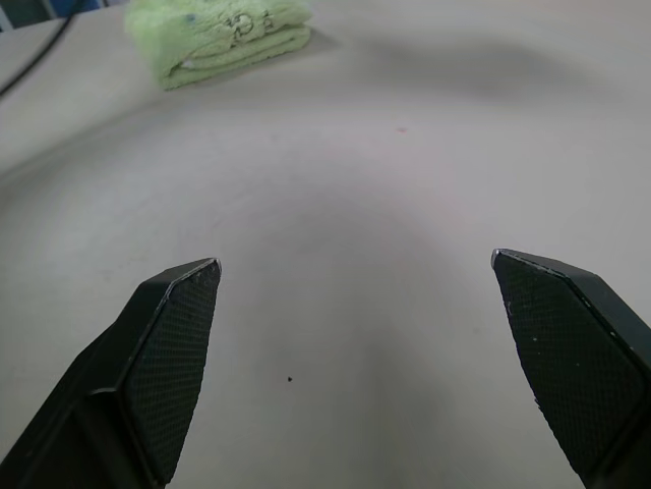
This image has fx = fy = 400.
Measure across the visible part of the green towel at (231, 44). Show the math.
True size ≈ 16.3 cm
Edge pixels: (136, 44), (304, 44)
Size in pixels = 304 − 136 = 168 px
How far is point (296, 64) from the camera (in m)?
0.40
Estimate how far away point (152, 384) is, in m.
0.06
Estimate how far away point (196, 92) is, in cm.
36.8
